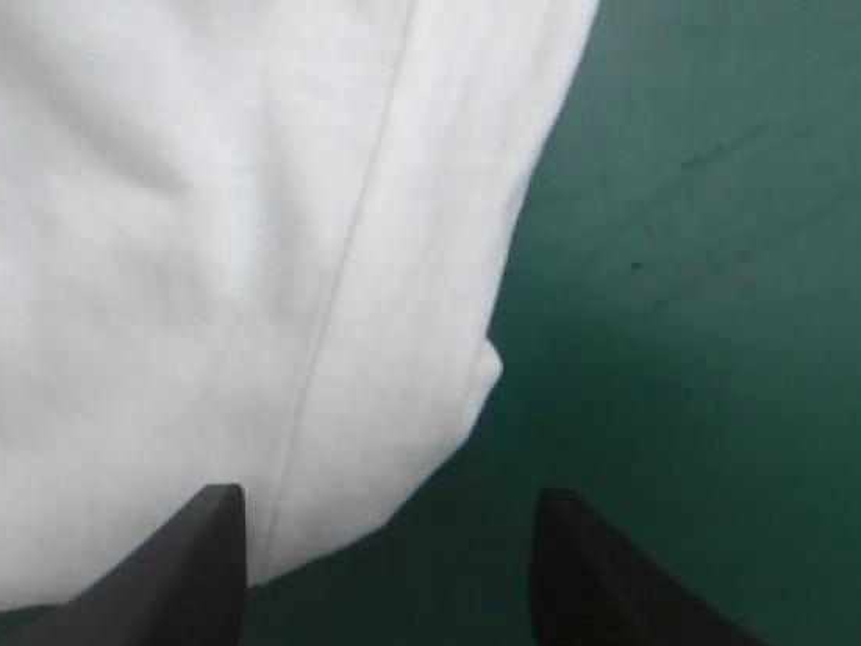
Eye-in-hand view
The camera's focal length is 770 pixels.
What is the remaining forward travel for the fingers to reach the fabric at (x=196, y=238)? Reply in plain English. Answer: The axial distance from the jaws to the fabric at (x=196, y=238) is 0.03 m.
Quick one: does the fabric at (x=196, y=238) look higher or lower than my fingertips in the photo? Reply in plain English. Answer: In the photo, the fabric at (x=196, y=238) appears higher than the fingertips.
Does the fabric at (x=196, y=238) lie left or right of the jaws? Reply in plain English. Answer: In the photo, the fabric at (x=196, y=238) is found to the left of the gripper.
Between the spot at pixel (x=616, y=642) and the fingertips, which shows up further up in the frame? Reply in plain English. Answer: The fingertips are further up in the frame.
